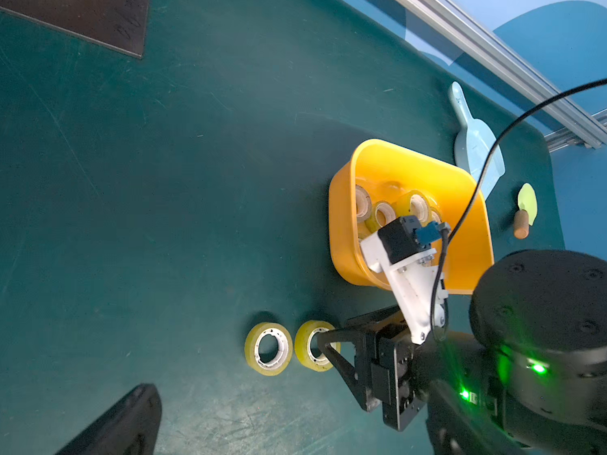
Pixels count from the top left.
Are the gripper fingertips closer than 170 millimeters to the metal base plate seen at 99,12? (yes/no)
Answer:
No
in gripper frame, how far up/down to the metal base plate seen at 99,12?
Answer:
141 millimeters up
